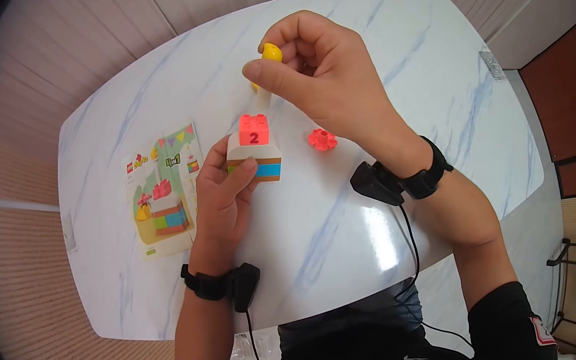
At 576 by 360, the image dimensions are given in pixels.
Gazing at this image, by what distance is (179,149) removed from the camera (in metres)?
0.344

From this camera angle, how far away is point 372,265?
0.296 meters

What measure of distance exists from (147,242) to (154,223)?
0.039 m

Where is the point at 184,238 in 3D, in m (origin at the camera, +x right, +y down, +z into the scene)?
(-0.166, 0.092, 0.324)

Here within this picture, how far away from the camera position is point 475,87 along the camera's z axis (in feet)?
1.036

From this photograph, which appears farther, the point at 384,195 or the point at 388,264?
the point at 388,264

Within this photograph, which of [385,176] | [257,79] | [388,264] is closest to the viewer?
[257,79]

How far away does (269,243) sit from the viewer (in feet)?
1.013

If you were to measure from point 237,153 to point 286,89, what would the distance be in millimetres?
116

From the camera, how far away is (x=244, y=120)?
237 millimetres

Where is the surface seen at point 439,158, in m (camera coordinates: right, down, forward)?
(0.141, -0.021, 0.177)

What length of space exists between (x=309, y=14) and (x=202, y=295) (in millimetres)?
321

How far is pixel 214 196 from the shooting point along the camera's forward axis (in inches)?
9.64

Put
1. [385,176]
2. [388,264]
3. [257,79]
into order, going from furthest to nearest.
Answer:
[388,264]
[385,176]
[257,79]

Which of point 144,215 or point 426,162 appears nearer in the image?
point 426,162

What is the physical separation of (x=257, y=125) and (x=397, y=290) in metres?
0.400

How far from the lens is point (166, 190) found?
0.334 meters

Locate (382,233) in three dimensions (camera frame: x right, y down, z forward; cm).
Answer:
(13.7, 7.8, 30.3)

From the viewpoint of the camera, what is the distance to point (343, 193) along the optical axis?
0.316 metres

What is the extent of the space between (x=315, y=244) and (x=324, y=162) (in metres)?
0.117

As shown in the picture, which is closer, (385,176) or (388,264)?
(385,176)

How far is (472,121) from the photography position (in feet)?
1.010

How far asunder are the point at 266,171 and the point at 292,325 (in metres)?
0.326
